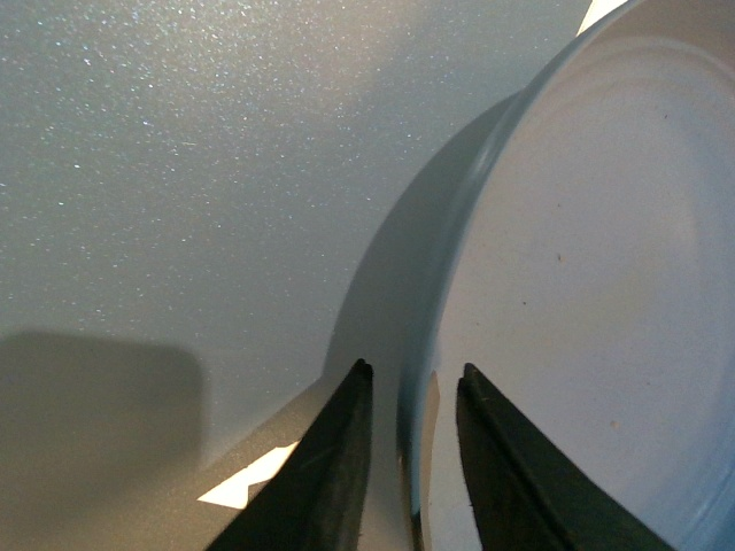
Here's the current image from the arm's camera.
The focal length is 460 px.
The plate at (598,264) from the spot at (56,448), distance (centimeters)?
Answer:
About 14.3 centimeters, straight-line.
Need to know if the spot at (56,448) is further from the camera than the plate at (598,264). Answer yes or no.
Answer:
no
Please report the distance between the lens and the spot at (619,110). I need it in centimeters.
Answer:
13.2 centimeters.
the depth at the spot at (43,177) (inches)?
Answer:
3.2 inches from the camera.
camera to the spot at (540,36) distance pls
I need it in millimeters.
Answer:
120 millimeters, roughly.
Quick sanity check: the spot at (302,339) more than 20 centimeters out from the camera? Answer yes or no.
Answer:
no
